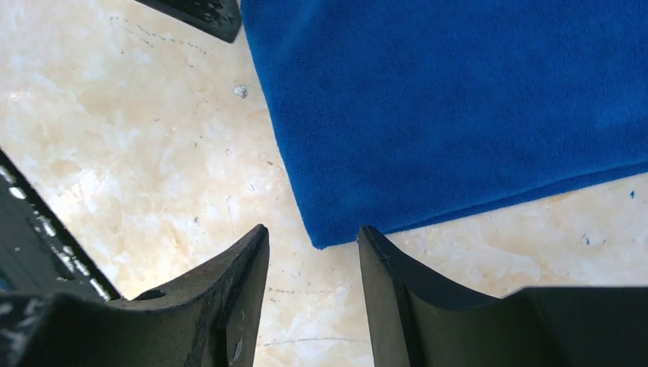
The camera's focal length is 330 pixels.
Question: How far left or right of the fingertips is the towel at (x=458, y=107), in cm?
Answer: 7.8 right

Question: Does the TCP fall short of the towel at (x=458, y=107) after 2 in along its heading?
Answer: Yes.

